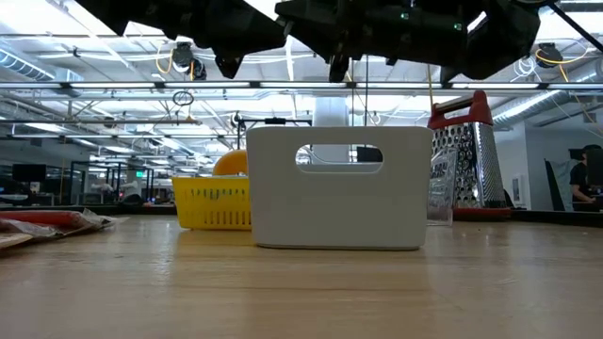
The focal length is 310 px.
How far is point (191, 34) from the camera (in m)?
0.35
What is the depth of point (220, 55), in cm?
39.0
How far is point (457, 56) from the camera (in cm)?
33.4
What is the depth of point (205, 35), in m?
0.37
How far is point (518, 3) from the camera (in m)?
0.34
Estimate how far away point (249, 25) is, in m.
0.33
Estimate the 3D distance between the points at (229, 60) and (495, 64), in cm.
30.5
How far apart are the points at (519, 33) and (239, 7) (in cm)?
29.1
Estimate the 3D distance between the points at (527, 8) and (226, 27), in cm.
33.1
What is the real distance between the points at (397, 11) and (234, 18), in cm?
17.3
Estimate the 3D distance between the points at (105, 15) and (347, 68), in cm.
29.0
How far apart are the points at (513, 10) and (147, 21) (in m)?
0.40
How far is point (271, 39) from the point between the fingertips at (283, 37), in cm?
1.6
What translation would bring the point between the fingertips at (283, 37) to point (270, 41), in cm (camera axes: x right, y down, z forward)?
-1.4, 0.2, 0.8
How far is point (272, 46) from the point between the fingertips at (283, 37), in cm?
1.7
